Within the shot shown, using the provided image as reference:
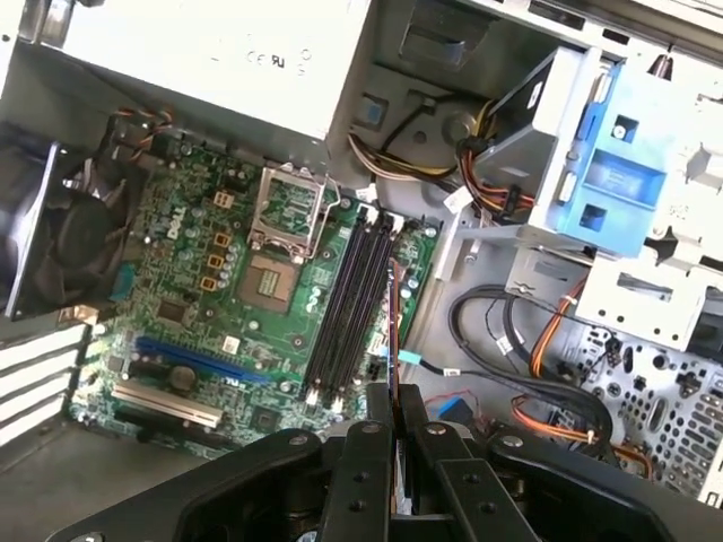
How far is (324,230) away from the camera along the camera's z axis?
14.06 inches

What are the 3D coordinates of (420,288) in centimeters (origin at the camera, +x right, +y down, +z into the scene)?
(4.7, 1.0, 36.4)

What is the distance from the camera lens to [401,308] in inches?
14.24

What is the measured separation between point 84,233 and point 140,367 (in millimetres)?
142

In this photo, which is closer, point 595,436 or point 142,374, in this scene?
point 595,436

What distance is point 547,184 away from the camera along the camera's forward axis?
0.209 m

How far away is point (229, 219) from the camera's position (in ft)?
1.158

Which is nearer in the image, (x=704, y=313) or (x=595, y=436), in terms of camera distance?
(x=704, y=313)

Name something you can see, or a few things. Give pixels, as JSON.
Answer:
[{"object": "ram", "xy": [394, 328]}]

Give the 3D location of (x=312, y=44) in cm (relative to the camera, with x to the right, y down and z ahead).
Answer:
(-2.3, -10.9, 20.8)

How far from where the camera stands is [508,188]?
1.108 feet

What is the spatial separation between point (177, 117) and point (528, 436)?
28.0 cm

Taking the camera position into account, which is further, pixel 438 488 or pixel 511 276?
pixel 511 276

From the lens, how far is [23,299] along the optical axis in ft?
0.722

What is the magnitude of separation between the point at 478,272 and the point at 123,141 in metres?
0.283

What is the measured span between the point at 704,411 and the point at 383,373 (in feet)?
0.692

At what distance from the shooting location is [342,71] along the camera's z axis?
0.687 ft

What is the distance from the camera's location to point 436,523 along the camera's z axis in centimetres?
8.2
